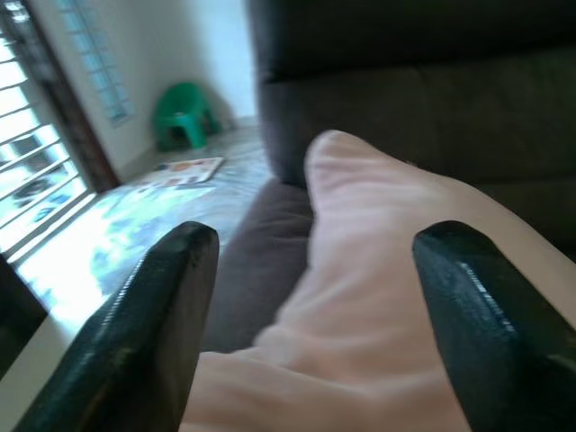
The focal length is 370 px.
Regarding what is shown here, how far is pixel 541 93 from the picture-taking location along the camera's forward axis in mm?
539

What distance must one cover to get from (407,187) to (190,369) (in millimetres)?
272

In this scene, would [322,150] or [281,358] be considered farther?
[322,150]

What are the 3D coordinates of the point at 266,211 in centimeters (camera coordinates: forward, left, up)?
(61.6, 3.7, 0.3)

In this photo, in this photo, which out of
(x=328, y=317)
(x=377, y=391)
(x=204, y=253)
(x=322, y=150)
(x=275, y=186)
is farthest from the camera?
(x=275, y=186)

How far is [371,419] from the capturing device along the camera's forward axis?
0.143 metres

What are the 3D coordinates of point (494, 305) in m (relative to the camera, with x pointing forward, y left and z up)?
(0.063, -0.036, -0.016)

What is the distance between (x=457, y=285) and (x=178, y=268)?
5.7cm

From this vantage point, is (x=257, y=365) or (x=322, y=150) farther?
(x=322, y=150)

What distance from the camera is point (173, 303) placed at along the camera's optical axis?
0.213 feet

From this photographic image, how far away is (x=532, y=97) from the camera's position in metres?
0.542

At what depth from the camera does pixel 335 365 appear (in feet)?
0.547

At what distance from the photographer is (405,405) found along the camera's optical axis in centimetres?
14.7

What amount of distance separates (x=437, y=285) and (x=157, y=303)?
0.205 ft

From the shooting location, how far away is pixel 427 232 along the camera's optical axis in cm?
9.5

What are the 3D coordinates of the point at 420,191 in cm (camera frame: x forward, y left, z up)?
(30.3, -11.0, 1.9)

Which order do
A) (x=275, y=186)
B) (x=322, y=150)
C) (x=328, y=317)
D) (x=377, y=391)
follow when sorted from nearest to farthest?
(x=377, y=391) → (x=328, y=317) → (x=322, y=150) → (x=275, y=186)

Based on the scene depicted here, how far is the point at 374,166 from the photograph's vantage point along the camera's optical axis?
359 millimetres

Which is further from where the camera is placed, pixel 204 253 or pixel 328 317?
pixel 328 317

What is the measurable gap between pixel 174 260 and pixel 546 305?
69 millimetres

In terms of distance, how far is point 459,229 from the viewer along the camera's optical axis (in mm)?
88

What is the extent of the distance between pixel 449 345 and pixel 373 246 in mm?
159
